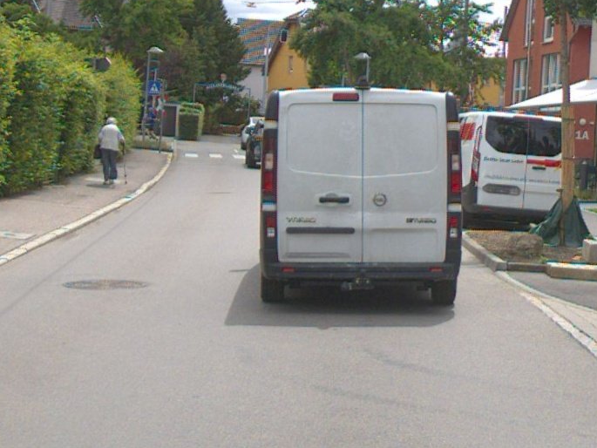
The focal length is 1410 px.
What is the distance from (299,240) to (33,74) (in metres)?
14.2

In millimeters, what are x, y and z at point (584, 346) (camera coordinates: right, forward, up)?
(2188, 10704, -897)

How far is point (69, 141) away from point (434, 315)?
21.7 meters

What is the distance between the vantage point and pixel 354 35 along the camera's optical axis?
183 feet

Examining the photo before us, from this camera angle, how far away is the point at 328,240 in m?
12.3

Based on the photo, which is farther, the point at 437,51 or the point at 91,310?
the point at 437,51

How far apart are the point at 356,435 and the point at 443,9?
6774 centimetres

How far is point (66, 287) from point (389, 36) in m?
43.9

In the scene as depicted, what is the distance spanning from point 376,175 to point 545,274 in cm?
437

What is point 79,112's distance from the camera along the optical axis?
33.0m

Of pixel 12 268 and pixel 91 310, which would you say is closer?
pixel 91 310

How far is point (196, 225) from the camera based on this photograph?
22710 mm

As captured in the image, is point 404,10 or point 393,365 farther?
point 404,10

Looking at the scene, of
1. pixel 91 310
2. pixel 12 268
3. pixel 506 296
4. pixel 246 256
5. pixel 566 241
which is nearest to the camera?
pixel 91 310

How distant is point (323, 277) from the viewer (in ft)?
40.1

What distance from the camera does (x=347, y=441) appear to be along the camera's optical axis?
7448 millimetres

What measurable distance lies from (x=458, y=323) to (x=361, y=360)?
2034mm

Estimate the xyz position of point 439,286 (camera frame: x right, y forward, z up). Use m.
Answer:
(1.32, 13.14, -0.56)

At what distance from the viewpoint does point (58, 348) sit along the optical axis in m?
10.6

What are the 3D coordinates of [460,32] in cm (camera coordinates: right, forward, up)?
(872, 7486, 981)

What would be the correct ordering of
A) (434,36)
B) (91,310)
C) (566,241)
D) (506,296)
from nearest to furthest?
1. (91,310)
2. (506,296)
3. (566,241)
4. (434,36)

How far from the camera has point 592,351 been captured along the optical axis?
10.5m

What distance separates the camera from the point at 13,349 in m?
10.6
